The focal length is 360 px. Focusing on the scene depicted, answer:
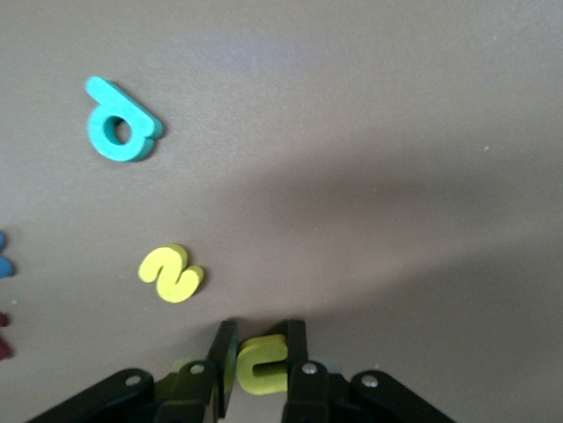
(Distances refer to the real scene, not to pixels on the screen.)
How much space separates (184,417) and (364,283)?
9.1 cm

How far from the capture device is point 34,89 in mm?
149

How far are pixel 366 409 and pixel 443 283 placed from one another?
71 mm

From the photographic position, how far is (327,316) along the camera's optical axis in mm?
156

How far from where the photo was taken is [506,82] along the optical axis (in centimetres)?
13.6

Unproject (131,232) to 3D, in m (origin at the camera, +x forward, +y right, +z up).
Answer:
(0.156, -0.065, -0.009)

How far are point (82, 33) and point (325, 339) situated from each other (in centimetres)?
16.4

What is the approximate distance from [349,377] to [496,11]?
162 millimetres

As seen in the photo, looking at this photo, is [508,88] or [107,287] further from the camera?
[107,287]

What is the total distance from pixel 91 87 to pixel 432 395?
0.641 feet

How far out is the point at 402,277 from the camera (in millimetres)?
150

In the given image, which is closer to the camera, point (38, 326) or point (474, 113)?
point (474, 113)

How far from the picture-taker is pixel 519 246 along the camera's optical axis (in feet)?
0.476

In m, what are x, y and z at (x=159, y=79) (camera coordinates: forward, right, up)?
(0.145, -0.050, 0.054)

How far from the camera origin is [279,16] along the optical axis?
138 millimetres

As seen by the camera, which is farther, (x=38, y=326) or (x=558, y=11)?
(x=38, y=326)

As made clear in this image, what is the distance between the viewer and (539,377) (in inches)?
6.03

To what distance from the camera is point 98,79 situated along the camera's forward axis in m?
0.138

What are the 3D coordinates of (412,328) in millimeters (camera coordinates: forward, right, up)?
(154, 57, -51)

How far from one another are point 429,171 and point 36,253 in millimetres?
175

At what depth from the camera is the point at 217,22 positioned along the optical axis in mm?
140
